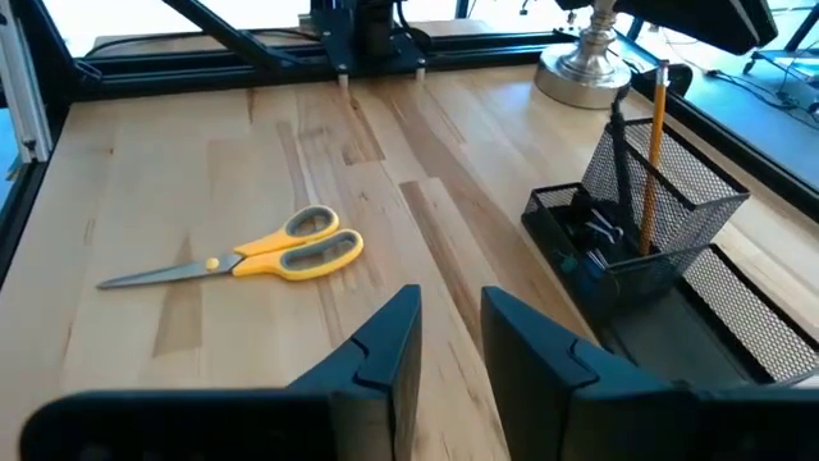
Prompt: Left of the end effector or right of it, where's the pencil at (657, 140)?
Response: right

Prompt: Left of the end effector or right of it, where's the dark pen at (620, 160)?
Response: right

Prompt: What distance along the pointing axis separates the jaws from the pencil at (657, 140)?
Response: 24.5 centimeters

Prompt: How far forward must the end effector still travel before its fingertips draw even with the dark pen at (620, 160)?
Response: 23.6 centimeters

